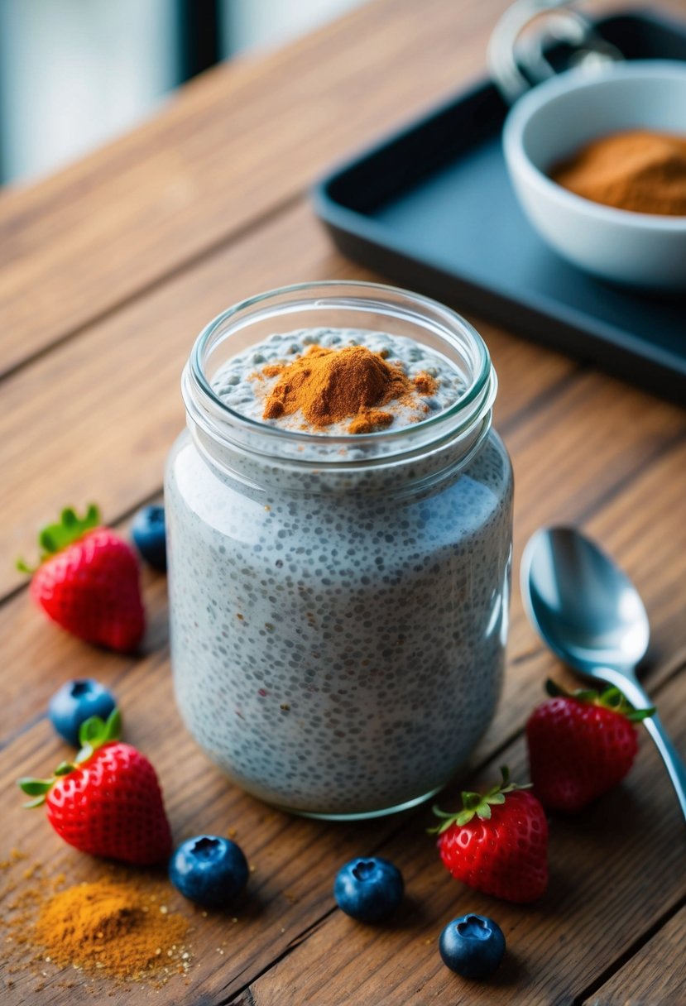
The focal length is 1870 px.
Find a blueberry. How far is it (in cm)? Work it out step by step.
Position in the image: (208, 870)
Edge pixels: (169, 862), (247, 879)
Apparent size = sqrt((247 - 169)**2 + (879 - 862)**2) = 80 px
True size ~ 1.8 cm
Depth = focal length * true size / apparent size = 1870 * 1.8 / 80 = 42.1 cm
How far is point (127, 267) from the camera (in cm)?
62.6
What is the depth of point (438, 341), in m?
0.442
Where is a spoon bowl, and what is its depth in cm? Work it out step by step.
Position in the image: (582, 601)
Edge pixels: (534, 534), (630, 667)
Apparent size = sqrt((630 - 534)**2 + (667 - 534)**2) = 164 px
True size ~ 4.3 cm
Depth = focal length * true size / apparent size = 1870 * 4.3 / 164 = 49.0 cm
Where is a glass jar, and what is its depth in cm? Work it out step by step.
Position in the image: (338, 572)
Edge pixels: (338, 818), (342, 283)
Apparent size = sqrt((342 - 338)**2 + (818 - 283)**2) = 535 px
True size ~ 11.8 cm
Depth = focal length * true size / apparent size = 1870 * 11.8 / 535 = 41.2 cm
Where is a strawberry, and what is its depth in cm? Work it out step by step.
Position in the image: (107, 797)
Edge pixels: (76, 755), (155, 862)
Apparent size = sqrt((155 - 76)**2 + (862 - 755)**2) = 133 px
True size ~ 3.0 cm
Depth = focal length * true size / apparent size = 1870 * 3.0 / 133 = 42.2 cm
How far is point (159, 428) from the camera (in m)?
0.561
